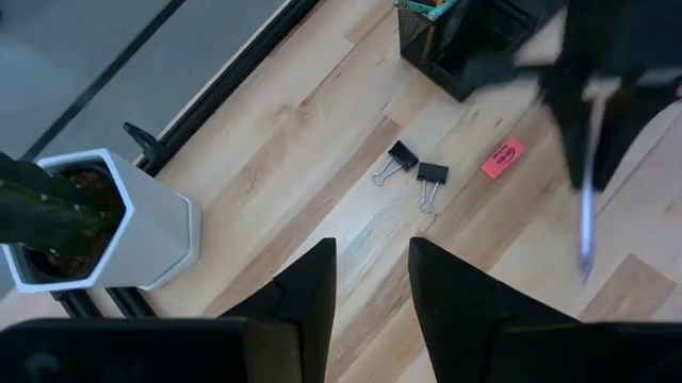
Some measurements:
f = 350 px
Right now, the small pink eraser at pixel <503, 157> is 13.1 in from the gripper tips.
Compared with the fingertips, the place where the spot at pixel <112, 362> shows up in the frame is lower.
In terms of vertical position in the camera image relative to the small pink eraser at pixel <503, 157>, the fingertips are further down.
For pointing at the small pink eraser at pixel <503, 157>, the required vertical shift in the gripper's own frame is down.
